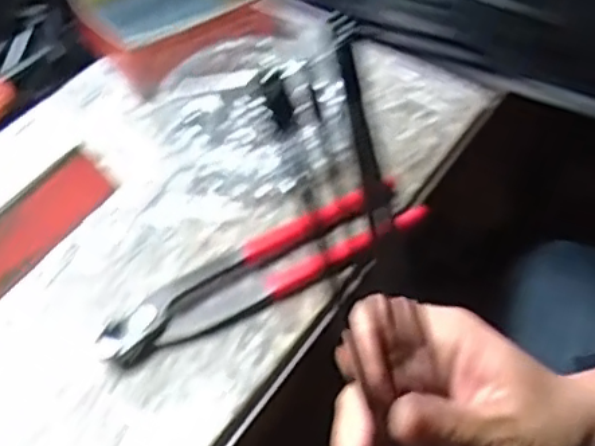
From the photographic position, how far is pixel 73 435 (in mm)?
389

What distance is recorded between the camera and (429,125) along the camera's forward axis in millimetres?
527

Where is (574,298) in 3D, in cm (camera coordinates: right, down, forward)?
(23.7, 6.5, 65.2)

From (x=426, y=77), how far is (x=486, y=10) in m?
0.071

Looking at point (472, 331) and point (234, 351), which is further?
point (234, 351)

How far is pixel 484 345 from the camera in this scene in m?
0.316

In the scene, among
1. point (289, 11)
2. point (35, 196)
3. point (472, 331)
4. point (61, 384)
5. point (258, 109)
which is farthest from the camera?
point (289, 11)

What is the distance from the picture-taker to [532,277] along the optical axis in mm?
654

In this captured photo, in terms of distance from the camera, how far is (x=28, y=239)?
44.9cm

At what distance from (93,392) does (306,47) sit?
0.284 meters

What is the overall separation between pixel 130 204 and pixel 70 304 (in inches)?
2.96

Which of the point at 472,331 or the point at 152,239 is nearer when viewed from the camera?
the point at 472,331

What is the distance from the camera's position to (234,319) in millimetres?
429

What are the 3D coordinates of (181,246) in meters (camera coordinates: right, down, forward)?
(-0.069, 0.014, 0.460)

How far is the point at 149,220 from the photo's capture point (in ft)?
1.556

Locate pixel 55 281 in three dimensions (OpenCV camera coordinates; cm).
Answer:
(-13.8, 3.3, 44.4)

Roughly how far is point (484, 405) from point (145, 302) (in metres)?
0.198

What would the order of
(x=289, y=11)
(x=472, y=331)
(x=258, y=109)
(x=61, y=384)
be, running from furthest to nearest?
1. (x=289, y=11)
2. (x=258, y=109)
3. (x=61, y=384)
4. (x=472, y=331)

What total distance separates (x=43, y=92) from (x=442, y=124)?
0.925 feet

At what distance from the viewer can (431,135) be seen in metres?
0.520

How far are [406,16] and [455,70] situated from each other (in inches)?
2.22

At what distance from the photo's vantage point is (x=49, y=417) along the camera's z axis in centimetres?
39.5

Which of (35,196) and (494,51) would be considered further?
(494,51)
